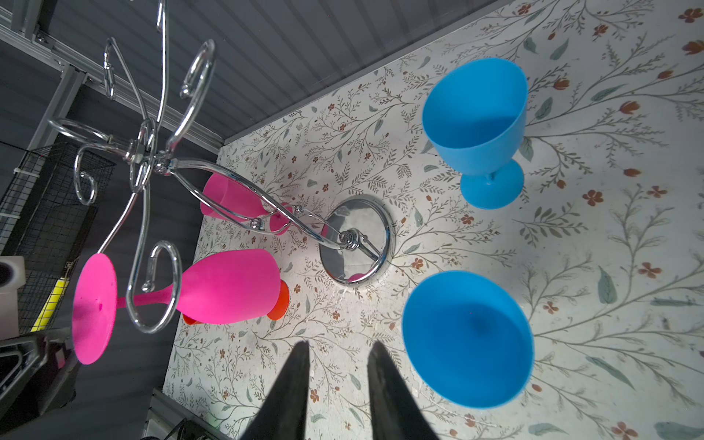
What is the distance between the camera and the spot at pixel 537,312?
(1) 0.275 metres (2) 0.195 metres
1
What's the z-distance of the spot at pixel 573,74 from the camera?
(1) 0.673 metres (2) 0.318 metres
2
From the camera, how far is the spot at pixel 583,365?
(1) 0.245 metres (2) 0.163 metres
1
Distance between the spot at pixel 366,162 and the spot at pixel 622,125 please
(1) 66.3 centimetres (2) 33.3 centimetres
2
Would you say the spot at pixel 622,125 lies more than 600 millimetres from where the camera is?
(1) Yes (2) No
2
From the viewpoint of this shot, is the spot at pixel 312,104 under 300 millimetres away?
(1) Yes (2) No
2
